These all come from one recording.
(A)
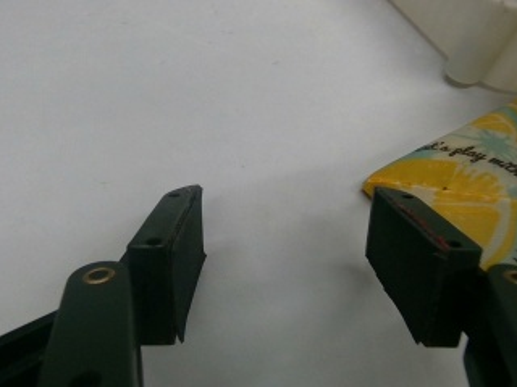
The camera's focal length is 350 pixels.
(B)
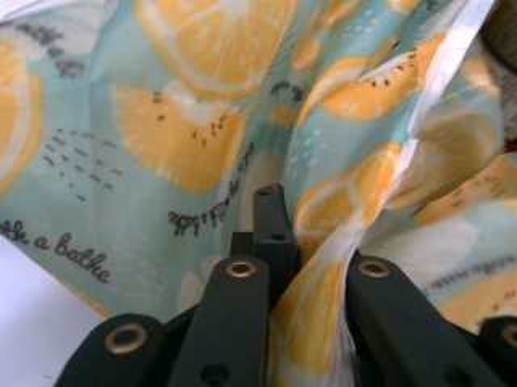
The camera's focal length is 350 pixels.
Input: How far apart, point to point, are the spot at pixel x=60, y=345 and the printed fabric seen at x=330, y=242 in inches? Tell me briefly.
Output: Roughly 4.1 inches.
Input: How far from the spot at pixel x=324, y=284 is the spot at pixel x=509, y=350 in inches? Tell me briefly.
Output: Somewhere around 1.2 inches.
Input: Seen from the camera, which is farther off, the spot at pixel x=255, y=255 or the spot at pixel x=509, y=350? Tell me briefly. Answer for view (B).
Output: I'd go with the spot at pixel x=255, y=255.
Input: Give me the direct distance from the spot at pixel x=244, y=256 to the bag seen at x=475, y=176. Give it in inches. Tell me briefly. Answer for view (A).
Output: The distance is about 3.0 inches.
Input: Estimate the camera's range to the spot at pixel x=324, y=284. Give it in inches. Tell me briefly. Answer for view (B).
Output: 2.9 inches, roughly.
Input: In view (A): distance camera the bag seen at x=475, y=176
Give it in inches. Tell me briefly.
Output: 4.3 inches, roughly.
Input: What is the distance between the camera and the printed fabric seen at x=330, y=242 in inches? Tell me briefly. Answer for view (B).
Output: 3.0 inches.
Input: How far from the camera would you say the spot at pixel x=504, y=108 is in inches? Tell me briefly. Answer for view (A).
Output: Maybe 5.5 inches.
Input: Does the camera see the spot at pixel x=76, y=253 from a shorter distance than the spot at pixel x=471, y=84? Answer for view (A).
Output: yes
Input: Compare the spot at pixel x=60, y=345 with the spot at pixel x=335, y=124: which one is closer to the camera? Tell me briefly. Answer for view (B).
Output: The spot at pixel x=335, y=124 sits closer.
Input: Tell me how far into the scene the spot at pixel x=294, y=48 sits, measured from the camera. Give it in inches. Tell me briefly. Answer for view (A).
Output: About 6.7 inches from the camera.
